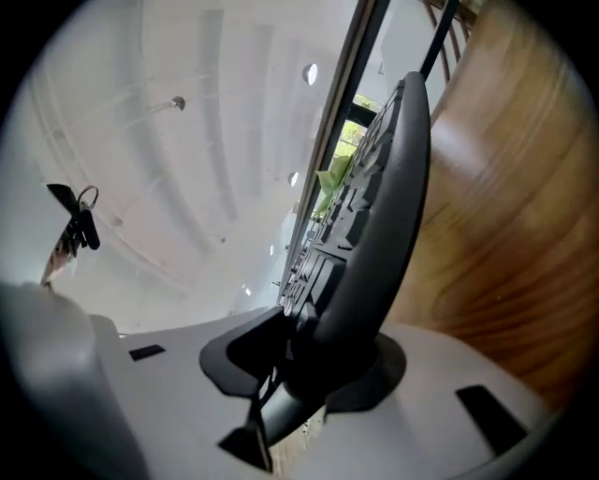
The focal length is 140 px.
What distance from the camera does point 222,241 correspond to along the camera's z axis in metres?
3.67

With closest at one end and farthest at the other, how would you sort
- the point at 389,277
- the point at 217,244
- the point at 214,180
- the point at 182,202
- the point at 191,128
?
1. the point at 389,277
2. the point at 191,128
3. the point at 182,202
4. the point at 214,180
5. the point at 217,244

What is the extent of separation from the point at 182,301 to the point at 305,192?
13.588 ft

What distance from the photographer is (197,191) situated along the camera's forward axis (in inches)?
96.43

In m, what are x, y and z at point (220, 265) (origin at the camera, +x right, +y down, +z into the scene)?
(-2.267, 0.774, 3.629)

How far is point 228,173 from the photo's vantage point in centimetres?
306.4

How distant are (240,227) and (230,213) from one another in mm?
547

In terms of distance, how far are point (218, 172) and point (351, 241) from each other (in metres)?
3.61

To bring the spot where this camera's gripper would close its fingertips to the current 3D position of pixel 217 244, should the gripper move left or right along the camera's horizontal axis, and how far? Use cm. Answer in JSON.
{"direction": "left", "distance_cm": 229.3}

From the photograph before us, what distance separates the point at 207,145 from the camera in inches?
85.96

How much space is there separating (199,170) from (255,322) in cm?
327.0

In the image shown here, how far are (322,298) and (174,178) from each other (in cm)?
301.5

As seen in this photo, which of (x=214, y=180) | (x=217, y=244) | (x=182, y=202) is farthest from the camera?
(x=217, y=244)

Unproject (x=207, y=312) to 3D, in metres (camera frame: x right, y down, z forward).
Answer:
(-2.620, 2.077, 3.267)

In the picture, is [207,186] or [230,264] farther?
[230,264]

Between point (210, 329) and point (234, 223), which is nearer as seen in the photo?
point (210, 329)

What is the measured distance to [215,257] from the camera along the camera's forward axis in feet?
11.49

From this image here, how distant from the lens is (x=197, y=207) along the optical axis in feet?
8.55

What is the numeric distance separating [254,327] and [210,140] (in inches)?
133.10

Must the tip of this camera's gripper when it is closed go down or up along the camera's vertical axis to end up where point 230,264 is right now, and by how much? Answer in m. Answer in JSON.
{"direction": "down", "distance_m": 0.736}

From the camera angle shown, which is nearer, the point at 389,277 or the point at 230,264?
the point at 389,277

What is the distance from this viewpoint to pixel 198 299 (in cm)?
312.6

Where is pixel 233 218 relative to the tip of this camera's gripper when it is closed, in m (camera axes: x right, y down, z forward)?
(-1.980, -0.619, 3.804)

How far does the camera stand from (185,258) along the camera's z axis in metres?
2.67

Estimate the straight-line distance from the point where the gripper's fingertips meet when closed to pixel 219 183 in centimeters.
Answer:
365.4

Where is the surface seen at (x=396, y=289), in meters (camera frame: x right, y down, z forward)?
(0.039, 0.021, 0.050)

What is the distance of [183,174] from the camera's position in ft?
6.55
